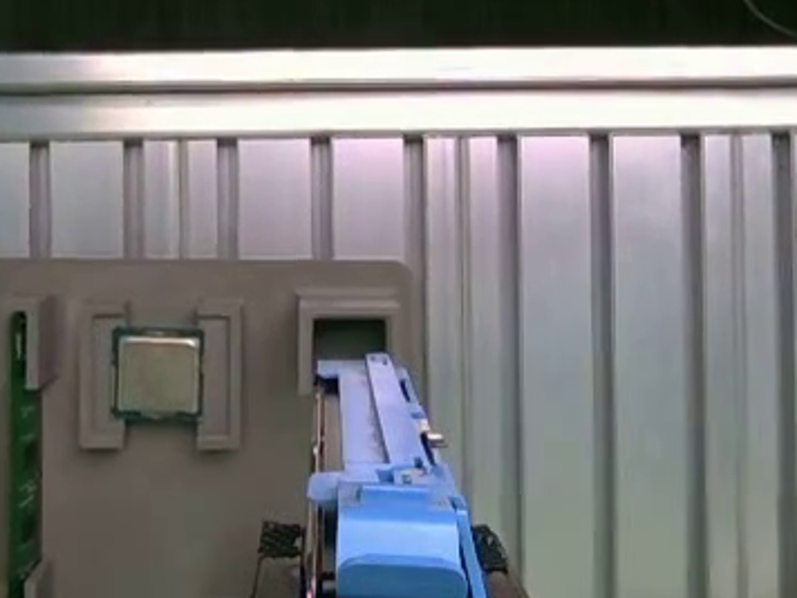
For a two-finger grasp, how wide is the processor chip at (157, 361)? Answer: 1.3 inches
